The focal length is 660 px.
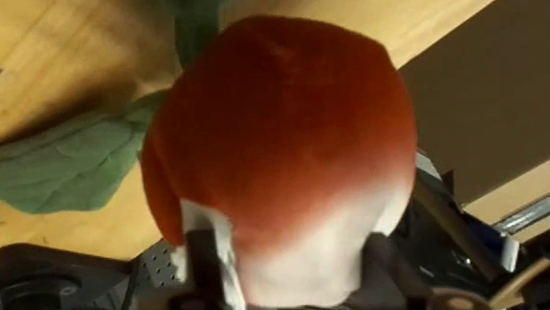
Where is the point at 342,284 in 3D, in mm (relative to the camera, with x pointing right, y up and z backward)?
(17, -32, -170)

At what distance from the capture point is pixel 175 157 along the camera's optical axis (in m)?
0.170

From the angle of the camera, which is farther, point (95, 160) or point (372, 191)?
point (95, 160)

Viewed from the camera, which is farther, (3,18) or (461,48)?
(461,48)

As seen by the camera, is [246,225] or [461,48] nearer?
[246,225]

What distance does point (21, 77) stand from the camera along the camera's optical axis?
21.8cm

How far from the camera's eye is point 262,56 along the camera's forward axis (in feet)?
0.552

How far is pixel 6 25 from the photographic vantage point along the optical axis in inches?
7.79

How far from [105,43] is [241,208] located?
0.308 feet

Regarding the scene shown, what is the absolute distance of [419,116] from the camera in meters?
0.718

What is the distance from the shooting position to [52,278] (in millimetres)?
330

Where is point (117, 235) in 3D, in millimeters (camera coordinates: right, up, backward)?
(-82, -42, -337)

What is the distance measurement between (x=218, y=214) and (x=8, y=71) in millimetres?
102

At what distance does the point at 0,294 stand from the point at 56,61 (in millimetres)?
163

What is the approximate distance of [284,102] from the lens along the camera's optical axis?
16.0 centimetres

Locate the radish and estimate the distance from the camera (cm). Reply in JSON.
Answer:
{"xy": [284, 132], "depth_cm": 15.7}

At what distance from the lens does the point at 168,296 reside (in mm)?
127

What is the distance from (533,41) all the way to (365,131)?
57.4cm
